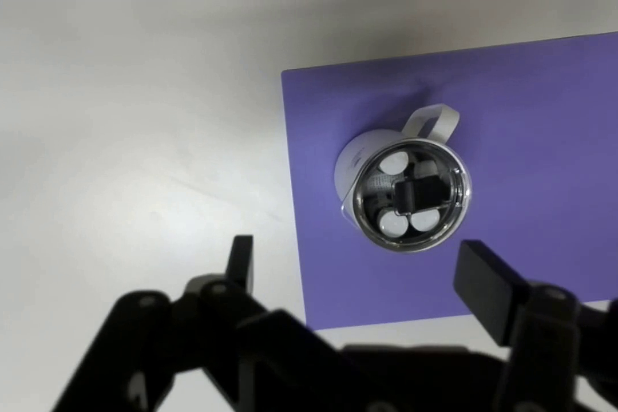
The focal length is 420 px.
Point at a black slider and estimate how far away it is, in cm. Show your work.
Location: (423, 193)
Edge pixels: (393, 199), (449, 189)
Span in the image = √((449 − 393)² + (199 − 189)²) = 57 px
True span ≈ 4.0 cm
Depth = focal length × true span ÷ span in the image = 420 × 4.0 ÷ 57 = 29.5 cm
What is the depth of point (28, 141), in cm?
38.8
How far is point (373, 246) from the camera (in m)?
0.42
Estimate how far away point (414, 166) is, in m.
0.33
